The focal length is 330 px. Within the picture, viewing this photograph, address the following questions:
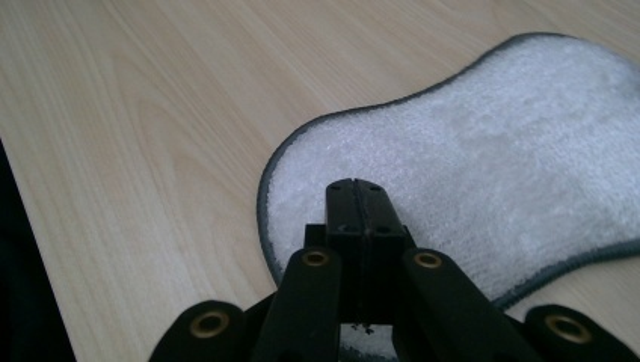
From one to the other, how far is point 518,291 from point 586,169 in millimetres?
60

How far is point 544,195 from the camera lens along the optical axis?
13.0cm

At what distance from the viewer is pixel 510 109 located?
0.483 feet

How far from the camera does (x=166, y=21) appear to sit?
0.631 ft

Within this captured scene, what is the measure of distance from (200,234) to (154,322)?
3.6 centimetres

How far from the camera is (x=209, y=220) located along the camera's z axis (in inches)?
5.46

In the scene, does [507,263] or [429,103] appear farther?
[429,103]

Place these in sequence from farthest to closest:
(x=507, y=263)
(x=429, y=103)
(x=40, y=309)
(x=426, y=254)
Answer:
(x=40, y=309) > (x=429, y=103) > (x=507, y=263) > (x=426, y=254)

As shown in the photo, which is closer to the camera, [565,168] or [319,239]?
[319,239]

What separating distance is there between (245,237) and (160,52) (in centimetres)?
12.2

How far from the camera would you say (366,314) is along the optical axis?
78 mm

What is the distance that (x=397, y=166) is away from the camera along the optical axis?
141mm

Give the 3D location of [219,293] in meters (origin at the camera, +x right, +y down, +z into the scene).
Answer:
(-0.038, 0.043, 0.126)

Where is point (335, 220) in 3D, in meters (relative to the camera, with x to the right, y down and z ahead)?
(0.004, 0.010, 0.081)

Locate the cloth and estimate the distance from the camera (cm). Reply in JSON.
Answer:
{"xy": [500, 159], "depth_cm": 13.8}

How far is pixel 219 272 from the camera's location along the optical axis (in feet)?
0.42

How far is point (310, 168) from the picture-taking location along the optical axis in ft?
0.47
